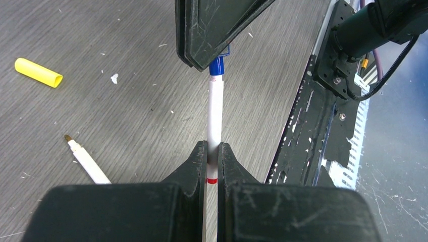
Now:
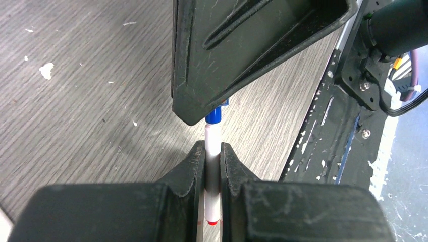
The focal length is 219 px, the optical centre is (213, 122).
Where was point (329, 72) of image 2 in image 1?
[308, 72]
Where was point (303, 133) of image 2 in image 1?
[291, 117]
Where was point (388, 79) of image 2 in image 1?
[357, 75]
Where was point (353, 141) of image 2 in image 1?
[332, 122]
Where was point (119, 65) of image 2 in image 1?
[158, 73]
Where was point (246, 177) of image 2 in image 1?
on the gripper
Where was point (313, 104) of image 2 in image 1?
[298, 96]
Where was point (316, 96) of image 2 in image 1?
[300, 89]
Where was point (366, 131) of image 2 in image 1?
[342, 115]
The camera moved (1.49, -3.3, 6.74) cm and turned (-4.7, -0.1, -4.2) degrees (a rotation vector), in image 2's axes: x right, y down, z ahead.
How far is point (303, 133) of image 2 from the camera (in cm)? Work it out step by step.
Same point in image 1: (291, 117)
Lens distortion: small
With the camera's turn undone = (291, 117) rotated by (4.7, 0.1, 4.2) degrees = (293, 105)
Parallax in y = 105 - 133 = -28 px
Pixels from centre = 105 - 122 = -17 px
Depth = (focal length · move down - pixels from centre · move ahead) / parallax = (219 · (-3.3) - (-17) · 6.74) / (-28) = (-722.7 - (-114.58)) / (-28) = -608.12 / (-28) = 21.7 cm
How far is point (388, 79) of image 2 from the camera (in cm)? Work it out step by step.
Same point in image 1: (357, 75)
Lens distortion: small
With the camera's turn undone = (357, 75) rotated by (4.7, 0.1, 4.2) degrees = (364, 67)
Parallax in x = 364 - 388 = -24 px
Pixels from centre = 364 - 213 = 151 px
Depth = (focal length · move right - pixels from centre · move ahead) / parallax = (219 · 1.49 - 151 · 6.74) / (-24) = (326.31 - 1017.74) / (-24) = -691.43 / (-24) = 28.8 cm
